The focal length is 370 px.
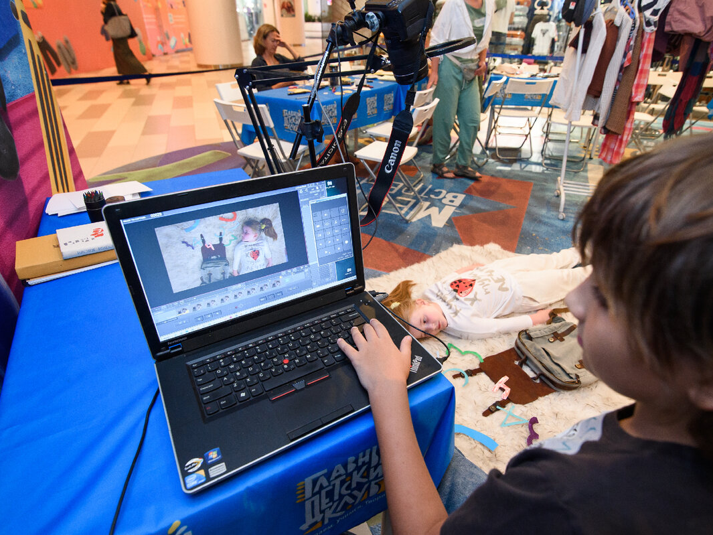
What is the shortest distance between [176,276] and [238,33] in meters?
9.86

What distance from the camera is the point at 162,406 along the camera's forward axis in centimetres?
63

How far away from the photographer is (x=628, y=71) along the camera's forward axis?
89.5 inches

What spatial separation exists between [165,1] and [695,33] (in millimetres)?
11683

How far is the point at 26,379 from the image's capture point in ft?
2.21

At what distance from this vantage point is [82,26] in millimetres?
6925

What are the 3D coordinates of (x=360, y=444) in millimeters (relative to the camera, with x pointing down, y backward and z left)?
(288, -607, -6)

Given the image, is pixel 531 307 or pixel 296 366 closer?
pixel 296 366

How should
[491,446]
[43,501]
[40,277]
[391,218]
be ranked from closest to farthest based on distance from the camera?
[43,501]
[40,277]
[491,446]
[391,218]

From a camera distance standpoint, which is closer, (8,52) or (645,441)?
(645,441)

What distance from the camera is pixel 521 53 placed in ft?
21.9

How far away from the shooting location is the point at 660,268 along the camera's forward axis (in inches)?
12.2

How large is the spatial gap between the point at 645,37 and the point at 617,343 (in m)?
2.73

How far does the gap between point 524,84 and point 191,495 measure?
163 inches

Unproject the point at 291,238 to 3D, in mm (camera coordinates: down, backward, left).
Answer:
(-59, -764, 134)

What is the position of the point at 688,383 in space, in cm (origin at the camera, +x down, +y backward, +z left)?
(10, -34, -30)

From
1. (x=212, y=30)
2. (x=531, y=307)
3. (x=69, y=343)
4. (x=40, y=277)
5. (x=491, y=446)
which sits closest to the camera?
(x=69, y=343)

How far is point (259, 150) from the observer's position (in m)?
2.90

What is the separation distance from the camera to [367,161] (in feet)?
10.4

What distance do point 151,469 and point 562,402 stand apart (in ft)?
4.82

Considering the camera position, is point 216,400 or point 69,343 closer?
point 216,400

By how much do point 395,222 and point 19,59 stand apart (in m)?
2.25

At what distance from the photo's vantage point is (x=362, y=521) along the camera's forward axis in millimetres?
729
